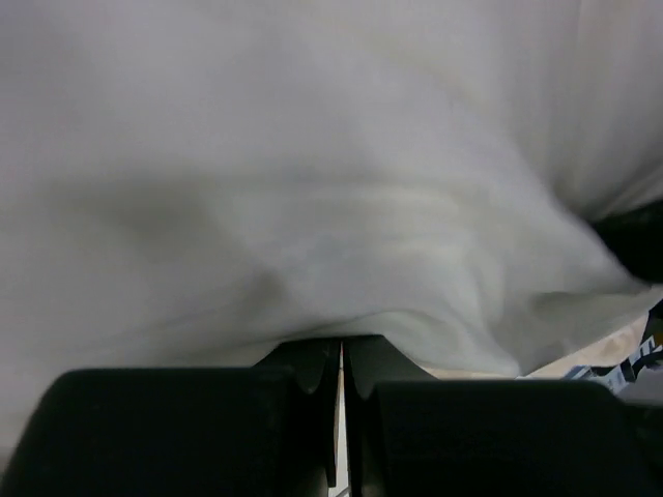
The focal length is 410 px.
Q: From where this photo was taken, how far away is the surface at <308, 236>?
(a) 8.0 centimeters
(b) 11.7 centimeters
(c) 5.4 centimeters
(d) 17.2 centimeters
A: b
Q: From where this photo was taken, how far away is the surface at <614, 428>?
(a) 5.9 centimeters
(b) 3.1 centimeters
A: b
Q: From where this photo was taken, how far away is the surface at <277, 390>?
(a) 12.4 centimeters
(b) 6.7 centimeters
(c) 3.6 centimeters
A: c
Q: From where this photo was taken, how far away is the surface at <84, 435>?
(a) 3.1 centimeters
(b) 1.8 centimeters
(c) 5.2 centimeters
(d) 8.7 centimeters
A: a
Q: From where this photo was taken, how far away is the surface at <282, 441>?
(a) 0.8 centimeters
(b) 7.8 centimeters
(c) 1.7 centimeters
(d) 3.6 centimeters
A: d
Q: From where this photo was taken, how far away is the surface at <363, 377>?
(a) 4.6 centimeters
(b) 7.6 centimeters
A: b
